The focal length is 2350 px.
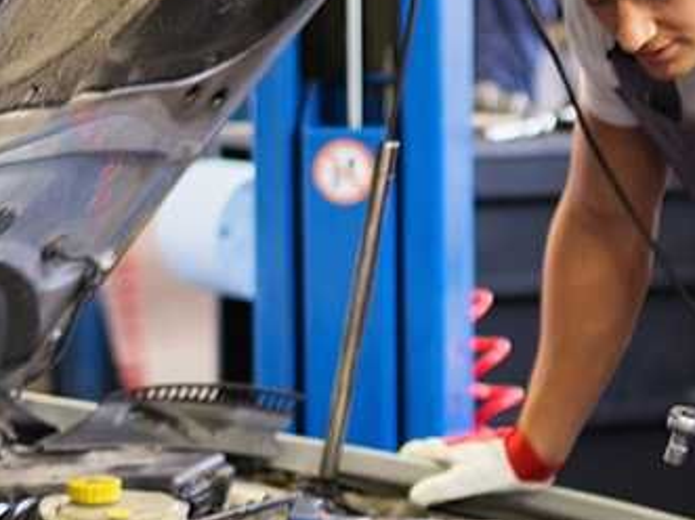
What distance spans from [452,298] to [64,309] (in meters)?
1.66

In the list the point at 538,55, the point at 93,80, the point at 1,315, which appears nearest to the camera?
the point at 93,80

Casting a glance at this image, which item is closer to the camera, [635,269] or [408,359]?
[635,269]

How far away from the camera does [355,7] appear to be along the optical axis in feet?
12.9

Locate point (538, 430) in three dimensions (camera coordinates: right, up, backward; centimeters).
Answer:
(23, -20, -276)

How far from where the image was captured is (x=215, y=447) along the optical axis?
2.61 meters

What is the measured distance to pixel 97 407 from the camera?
8.88ft

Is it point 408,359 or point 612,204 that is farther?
point 408,359

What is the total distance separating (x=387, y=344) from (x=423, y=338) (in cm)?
6

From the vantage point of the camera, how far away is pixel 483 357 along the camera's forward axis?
4609 mm

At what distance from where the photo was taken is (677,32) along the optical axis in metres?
2.25

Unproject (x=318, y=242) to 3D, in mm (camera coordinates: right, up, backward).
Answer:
(-50, 31, -4064)

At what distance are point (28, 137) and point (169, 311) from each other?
6088mm

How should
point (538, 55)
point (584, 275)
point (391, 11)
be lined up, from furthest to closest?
point (538, 55)
point (391, 11)
point (584, 275)

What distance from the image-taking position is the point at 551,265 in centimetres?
290

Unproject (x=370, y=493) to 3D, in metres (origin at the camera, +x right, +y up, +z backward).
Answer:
(0.03, -0.26, -2.57)

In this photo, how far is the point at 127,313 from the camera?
7365 millimetres

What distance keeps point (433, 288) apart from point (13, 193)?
198cm

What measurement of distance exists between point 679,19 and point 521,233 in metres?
2.95

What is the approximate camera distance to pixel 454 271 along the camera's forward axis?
4.07 m

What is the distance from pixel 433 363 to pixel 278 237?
13.9 inches

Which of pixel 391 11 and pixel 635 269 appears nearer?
pixel 635 269

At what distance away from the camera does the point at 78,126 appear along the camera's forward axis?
2.09m
